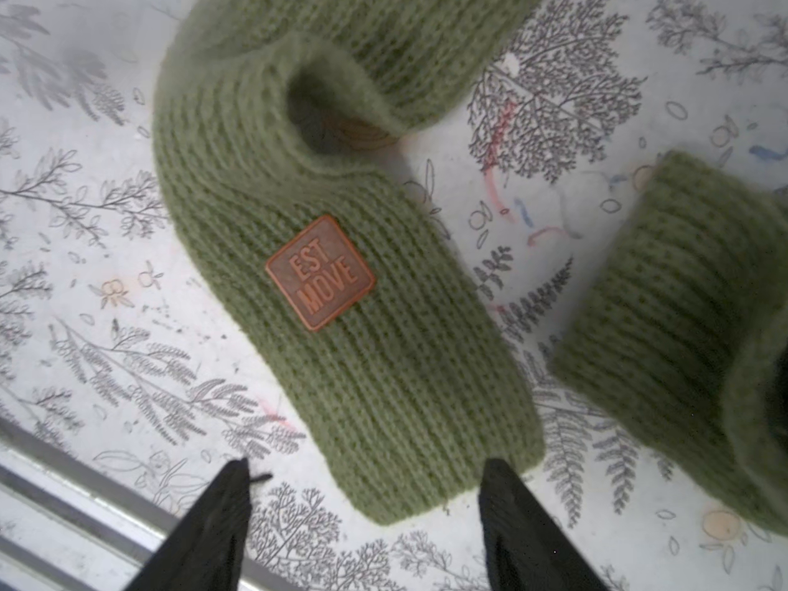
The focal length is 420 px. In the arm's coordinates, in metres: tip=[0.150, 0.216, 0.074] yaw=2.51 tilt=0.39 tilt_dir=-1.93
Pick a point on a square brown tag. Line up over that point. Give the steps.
Square brown tag: pixel (321, 273)
Going straight down, the gripper lands at: (384, 376)
Offset right in the image ≈ -0.023 m
Offset up in the image ≈ 0.035 m
Image right, in the arm's axes = (cos(yaw), sin(yaw)) = (cos(2.51), sin(2.51)) = (-0.807, 0.590)
Image up, in the arm's axes = (-sin(yaw), cos(yaw)) = (-0.590, -0.807)
Move = offset right × image right + offset up × image up = -0.023 × (-0.807, 0.590) + 0.035 × (-0.590, -0.807) = (-0.002, -0.042) m
Goal = tip + move = (0.150, 0.216) + (-0.002, -0.042) = (0.148, 0.174) m
Length of the move = √((-0.002)² + (-0.042)²) = 0.042 m
Lined up before moving (within 0.02 m)? 0.042 ≥ 0.02, so no
